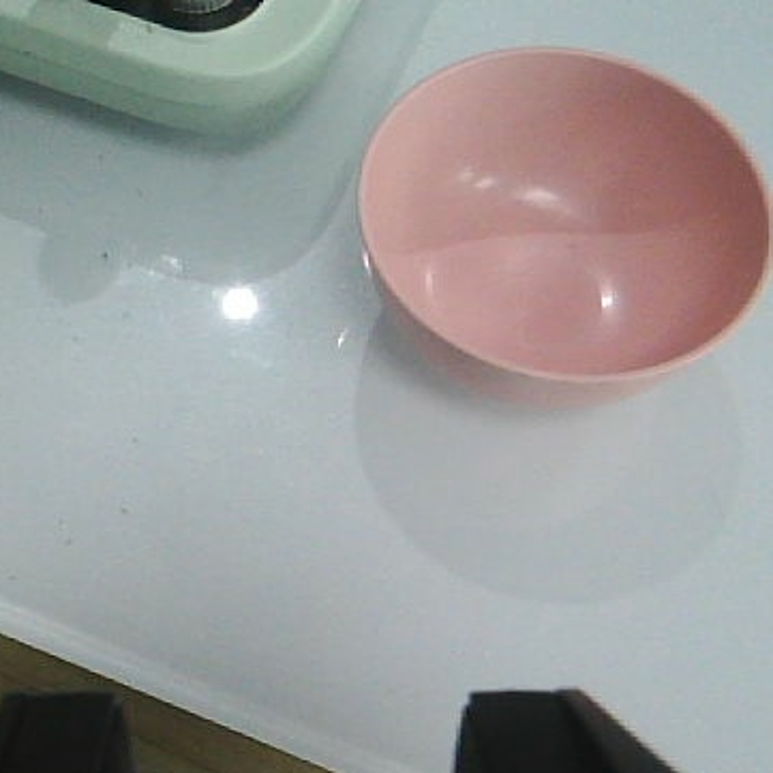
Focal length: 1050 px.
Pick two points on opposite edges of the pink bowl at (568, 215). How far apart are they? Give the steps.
True size: about 13.5 cm
Opposite edges: (360, 216), (769, 216)
Size in pixels = 769 - 360 = 409 px
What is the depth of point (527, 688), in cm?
33.6
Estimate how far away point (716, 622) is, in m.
0.35
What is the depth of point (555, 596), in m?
0.35
